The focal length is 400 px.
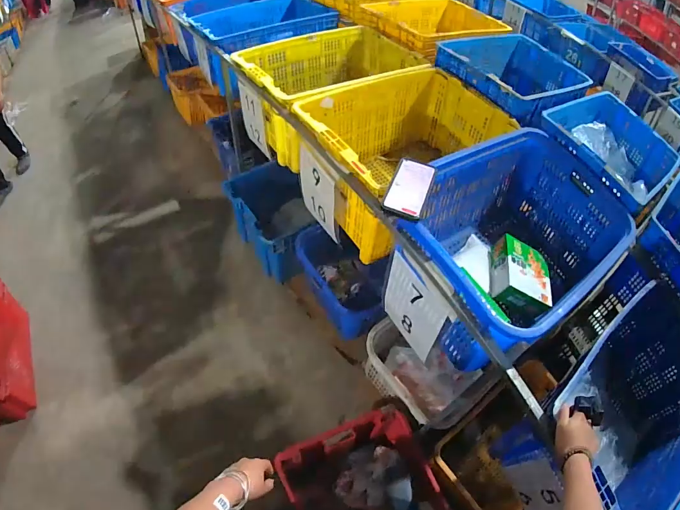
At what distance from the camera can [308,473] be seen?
3.629 ft

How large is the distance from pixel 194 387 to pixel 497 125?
1403 millimetres

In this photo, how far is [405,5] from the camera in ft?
4.831

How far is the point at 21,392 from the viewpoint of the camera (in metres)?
1.115

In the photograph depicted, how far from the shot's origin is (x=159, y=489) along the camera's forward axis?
1133 millimetres

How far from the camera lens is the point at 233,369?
1468 millimetres

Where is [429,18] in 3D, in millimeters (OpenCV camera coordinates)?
(461, -1070, 1564)

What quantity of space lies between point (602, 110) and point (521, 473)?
1188 mm

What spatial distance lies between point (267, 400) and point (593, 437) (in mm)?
1171

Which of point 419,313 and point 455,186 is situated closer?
point 419,313

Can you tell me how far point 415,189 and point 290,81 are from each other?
861mm

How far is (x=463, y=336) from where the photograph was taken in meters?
0.778

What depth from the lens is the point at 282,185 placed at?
1712 mm

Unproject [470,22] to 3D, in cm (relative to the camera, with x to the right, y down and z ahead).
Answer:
(62.0, -99.6, 145.6)

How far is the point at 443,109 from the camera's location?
1.248m

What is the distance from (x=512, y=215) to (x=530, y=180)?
0.430 feet

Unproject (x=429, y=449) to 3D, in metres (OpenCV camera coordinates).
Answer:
(0.292, 0.575, 1.077)

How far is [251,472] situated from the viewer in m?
0.557

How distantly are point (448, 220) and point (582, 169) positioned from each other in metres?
0.436
